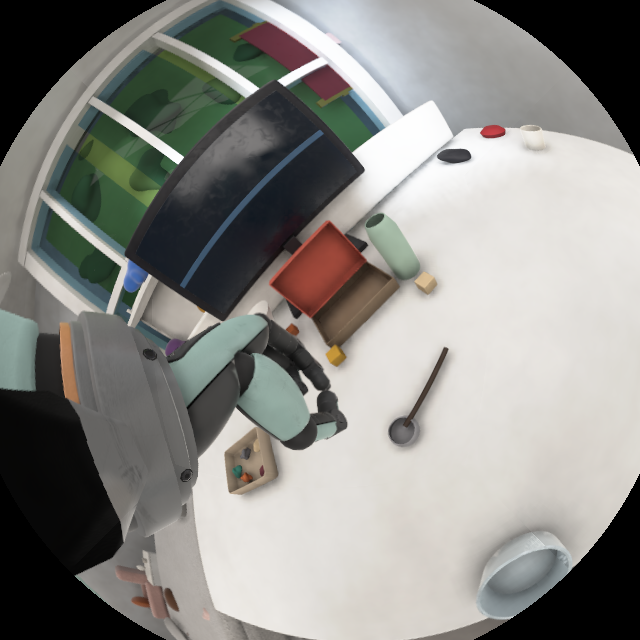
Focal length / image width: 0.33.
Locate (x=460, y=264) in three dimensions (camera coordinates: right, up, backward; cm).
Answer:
(24.8, 9.8, -31.2)

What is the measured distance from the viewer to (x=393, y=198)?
575 mm

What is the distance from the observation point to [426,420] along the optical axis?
23.7 cm

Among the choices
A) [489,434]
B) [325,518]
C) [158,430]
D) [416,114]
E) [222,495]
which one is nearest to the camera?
[158,430]

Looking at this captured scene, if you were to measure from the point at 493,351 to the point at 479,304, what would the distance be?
3.10 inches

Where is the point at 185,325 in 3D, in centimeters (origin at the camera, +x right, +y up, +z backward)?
(-79.1, -3.2, -108.7)

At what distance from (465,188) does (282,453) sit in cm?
74.3

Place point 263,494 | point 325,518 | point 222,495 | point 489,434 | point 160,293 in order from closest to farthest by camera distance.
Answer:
point 489,434
point 325,518
point 263,494
point 222,495
point 160,293

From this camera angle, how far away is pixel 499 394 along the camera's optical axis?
0.605 ft

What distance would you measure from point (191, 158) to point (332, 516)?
2.519 feet

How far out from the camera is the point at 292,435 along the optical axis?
0.079m

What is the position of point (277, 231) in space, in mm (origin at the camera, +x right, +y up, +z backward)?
(-109, 226, -508)

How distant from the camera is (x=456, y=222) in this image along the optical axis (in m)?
0.358

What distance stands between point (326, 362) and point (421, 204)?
0.470 m

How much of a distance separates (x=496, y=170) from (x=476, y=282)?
393 mm

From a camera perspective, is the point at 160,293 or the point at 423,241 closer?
the point at 423,241

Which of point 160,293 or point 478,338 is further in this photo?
point 160,293

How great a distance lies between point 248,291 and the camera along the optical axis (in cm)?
62.2

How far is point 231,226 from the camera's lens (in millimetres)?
462

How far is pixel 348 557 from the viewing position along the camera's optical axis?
0.553 feet

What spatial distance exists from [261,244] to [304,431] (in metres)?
0.513

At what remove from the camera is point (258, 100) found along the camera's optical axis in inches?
12.06

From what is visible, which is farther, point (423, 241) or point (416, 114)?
point (416, 114)
